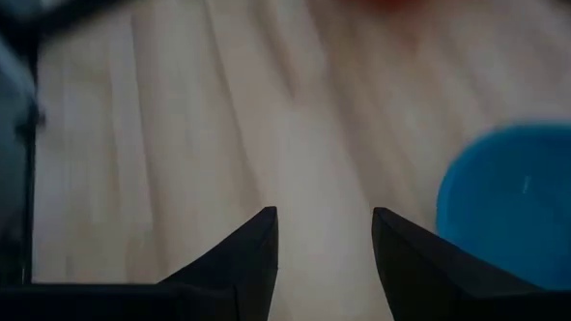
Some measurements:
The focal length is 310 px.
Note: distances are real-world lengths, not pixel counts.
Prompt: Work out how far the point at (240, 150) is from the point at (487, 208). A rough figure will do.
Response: approximately 27cm

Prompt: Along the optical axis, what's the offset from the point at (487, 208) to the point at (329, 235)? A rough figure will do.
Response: approximately 5cm

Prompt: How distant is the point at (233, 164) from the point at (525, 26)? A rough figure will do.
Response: approximately 36cm

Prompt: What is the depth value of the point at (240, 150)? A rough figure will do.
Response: approximately 39cm

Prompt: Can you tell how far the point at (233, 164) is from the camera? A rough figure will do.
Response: approximately 39cm

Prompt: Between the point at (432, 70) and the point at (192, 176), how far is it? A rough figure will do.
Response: approximately 31cm

